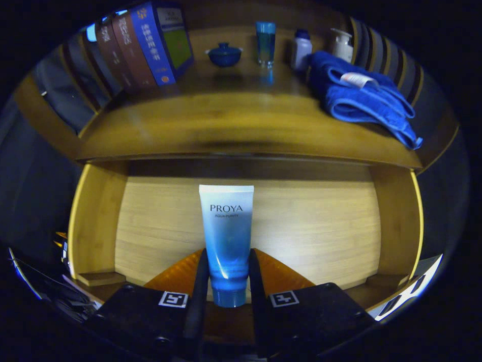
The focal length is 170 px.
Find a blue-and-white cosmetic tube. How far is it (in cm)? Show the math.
Pixel: (226, 234)
Edge pixels: (204, 246), (250, 246)
Size in pixels = 250 − 204 = 46 px
Real size ≈ 3.6 cm
Distance = focal length × real size / size in pixels = 170 × 3.6 / 46 = 13.3 cm
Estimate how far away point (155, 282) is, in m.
0.076
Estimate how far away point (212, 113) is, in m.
0.177
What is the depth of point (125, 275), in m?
0.215
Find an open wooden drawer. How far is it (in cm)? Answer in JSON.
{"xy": [94, 224], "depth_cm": 18.9}
